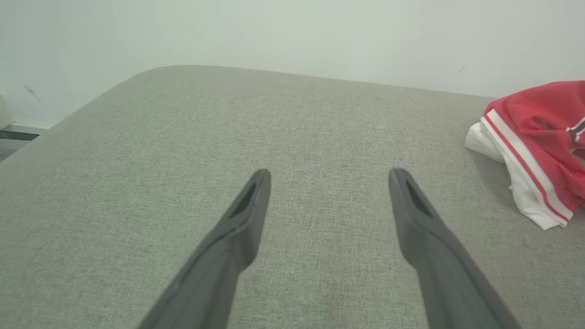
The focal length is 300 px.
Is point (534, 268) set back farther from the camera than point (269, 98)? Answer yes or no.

no

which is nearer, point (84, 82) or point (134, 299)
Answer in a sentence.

Between point (84, 82) and point (134, 299), the one that comes first in depth is point (134, 299).

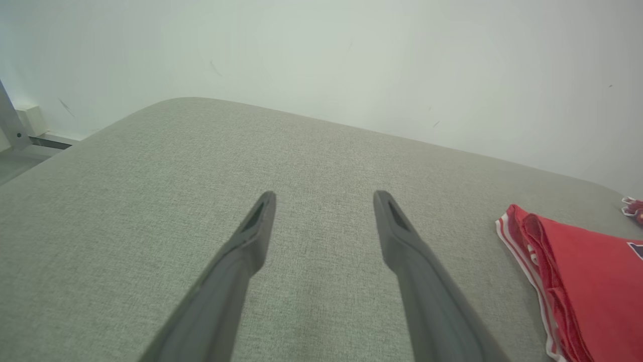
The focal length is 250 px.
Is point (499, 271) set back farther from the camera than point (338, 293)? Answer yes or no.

yes

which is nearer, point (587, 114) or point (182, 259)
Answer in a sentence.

Between point (587, 114) and point (182, 259), the one that comes first in depth is point (182, 259).

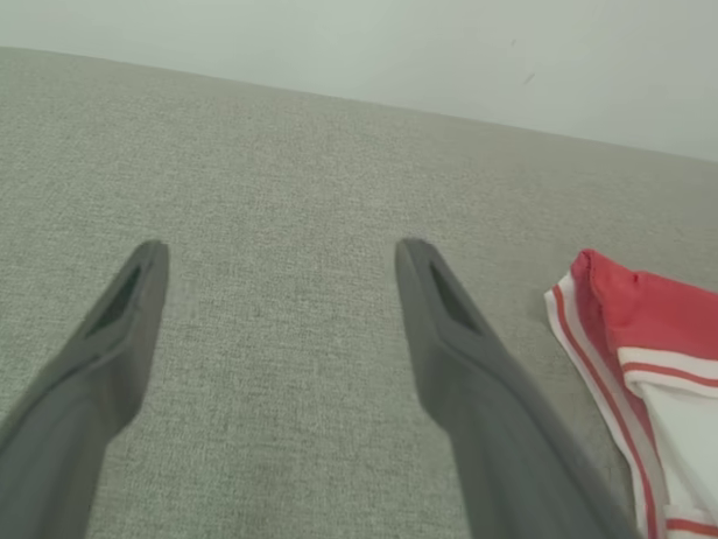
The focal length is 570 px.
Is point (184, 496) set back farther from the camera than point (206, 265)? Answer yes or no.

no

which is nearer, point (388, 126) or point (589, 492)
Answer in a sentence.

Between point (388, 126) and point (589, 492), the one that comes first in depth is point (589, 492).

